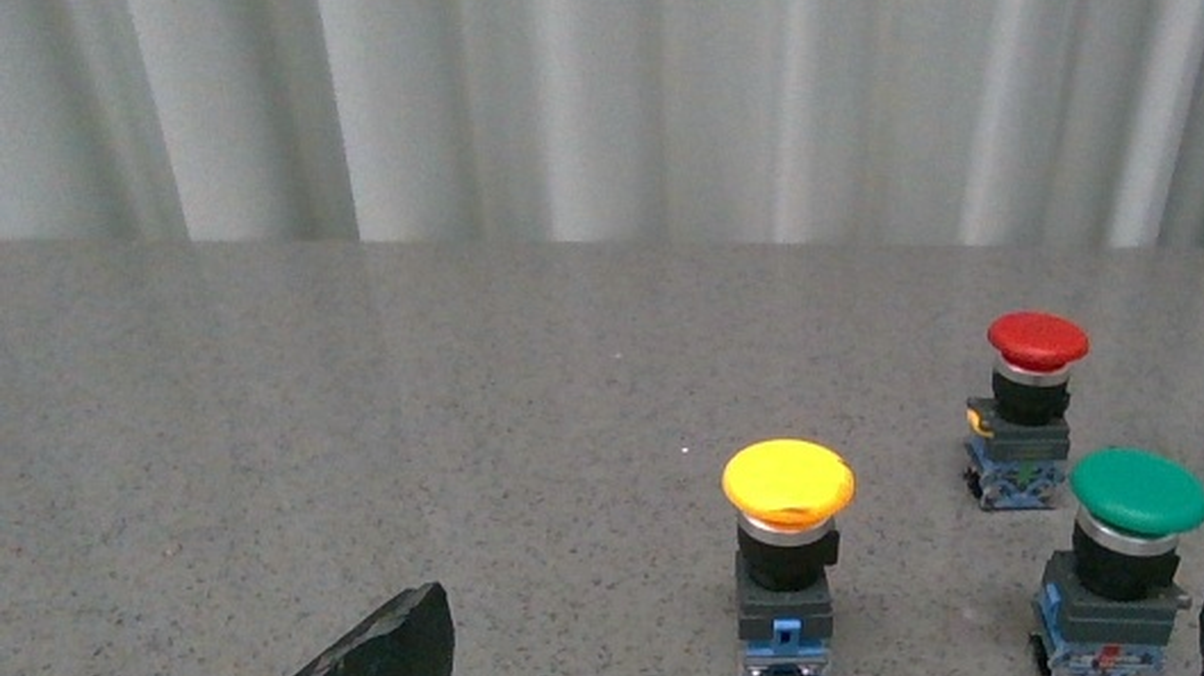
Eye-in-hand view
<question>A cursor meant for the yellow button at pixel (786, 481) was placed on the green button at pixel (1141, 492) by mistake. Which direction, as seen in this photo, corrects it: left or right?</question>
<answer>left</answer>
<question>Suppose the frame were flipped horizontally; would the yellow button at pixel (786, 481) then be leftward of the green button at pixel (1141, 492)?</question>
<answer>no</answer>
